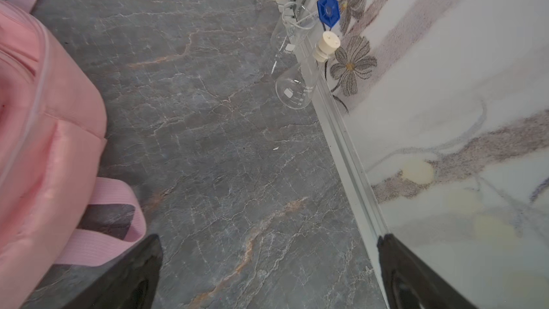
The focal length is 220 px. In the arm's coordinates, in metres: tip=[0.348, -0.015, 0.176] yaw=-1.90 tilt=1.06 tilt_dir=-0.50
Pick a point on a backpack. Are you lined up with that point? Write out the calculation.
Backpack: pixel (30, 117)
Where the gripper would land if lowered straight down: (220, 262)
Gap right in the picture: about -0.166 m
Gap up in the picture: about 0.083 m
Picture right, in the arm's axes = (cos(yaw), sin(yaw)) = (cos(-1.90), sin(-1.90)) = (-0.323, -0.946)
Picture up, in the arm's axes = (-sin(yaw), cos(yaw)) = (0.946, -0.323)
Move = gap right * picture right + gap up * picture up = -0.166 * (-0.323, -0.946) + 0.083 * (0.946, -0.323) = (0.132, 0.130) m
Target = tip + move = (0.348, -0.015) + (0.132, 0.130) = (0.480, 0.115) m
Length of the move = sqrt(0.132^2 + 0.130^2) = 0.185 m
Lined up (within 0.02 m)? 0.185 >= 0.02, so no
